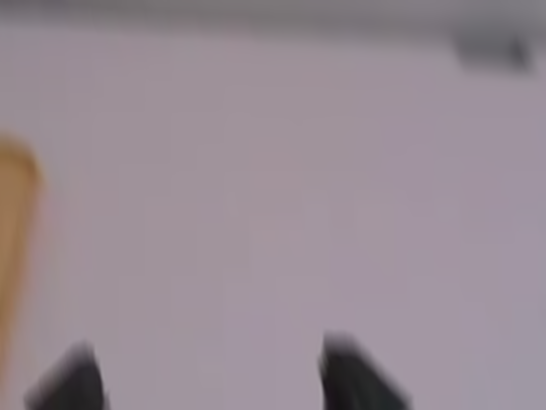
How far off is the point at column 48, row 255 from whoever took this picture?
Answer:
roughly 36.7 centimeters
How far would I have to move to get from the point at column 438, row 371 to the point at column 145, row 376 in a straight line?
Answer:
roughly 15.4 centimeters
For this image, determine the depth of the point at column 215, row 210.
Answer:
roughly 40.6 centimeters
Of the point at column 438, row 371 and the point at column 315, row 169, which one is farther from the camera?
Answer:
the point at column 315, row 169
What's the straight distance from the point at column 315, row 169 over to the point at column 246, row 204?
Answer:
roughly 5.9 centimeters
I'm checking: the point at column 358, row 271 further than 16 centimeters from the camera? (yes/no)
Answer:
yes
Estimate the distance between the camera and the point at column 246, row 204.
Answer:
roughly 41.3 centimeters
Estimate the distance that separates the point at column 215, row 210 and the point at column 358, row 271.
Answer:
roughly 9.5 centimeters
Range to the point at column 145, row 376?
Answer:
roughly 32.8 centimeters
